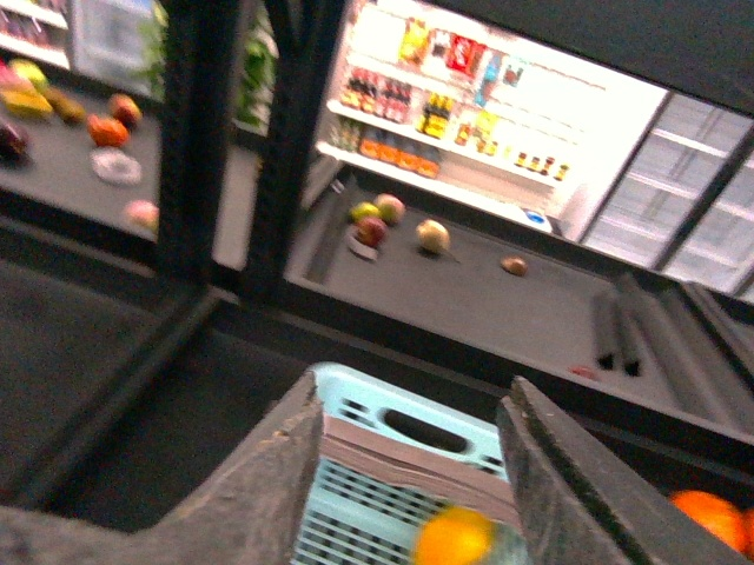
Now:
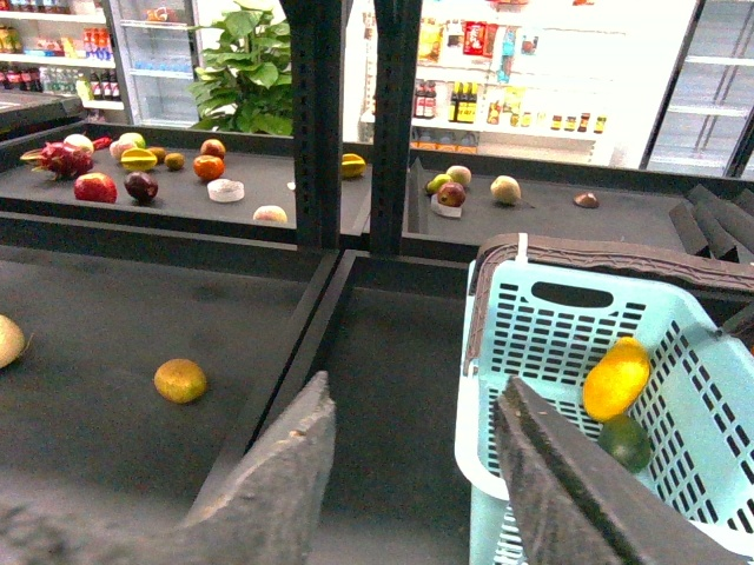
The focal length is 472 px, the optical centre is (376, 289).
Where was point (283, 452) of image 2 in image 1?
on the gripper
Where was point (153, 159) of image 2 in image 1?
[44, 108]
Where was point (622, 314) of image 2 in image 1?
[478, 467]
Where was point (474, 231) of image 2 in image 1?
[384, 282]
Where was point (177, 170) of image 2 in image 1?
[72, 125]
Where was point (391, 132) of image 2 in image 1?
[281, 169]
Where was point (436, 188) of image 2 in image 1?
[357, 219]
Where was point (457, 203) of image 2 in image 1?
[375, 242]
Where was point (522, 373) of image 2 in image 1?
[356, 501]
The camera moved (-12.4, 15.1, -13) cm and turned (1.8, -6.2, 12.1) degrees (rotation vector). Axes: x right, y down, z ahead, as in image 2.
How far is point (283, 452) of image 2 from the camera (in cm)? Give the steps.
Same point in image 1: it moves with the camera, so can't triangulate
Depth: about 7.6 cm
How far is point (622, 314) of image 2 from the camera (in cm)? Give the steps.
Same point in image 1: (478, 467)
Lens distortion: small
Corrected for the turn = (478, 467) rotated by (-1.8, 6.2, -12.1) degrees = (573, 458)
Parallax in y = 458 - 314 = 144 px
Pixels from centre = 458 - 289 = 169 px
Depth = (focal length * move down - pixels from centre * move ahead) / parallax = (472 * 15.1 - 169 * (-13)) / 144 = (7127.2 - (-2197)) / 144 = 9324.2 / 144 = 64.8 cm
